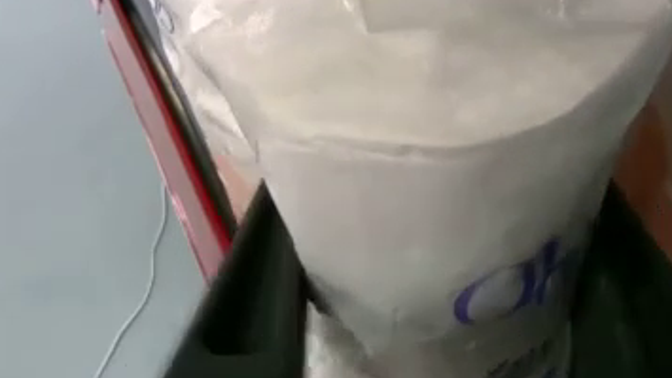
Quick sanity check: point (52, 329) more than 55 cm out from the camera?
Yes

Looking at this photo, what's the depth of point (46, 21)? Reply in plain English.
Point (46, 21) appears at a camera distance of 186 cm.

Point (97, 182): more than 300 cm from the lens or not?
No

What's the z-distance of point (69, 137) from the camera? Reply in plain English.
The distance from the camera to point (69, 137) comes out to 165 cm.

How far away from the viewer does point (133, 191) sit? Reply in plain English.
The camera sees point (133, 191) at a depth of 153 cm.

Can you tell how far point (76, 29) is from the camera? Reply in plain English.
The distance from the camera to point (76, 29) comes out to 184 cm.

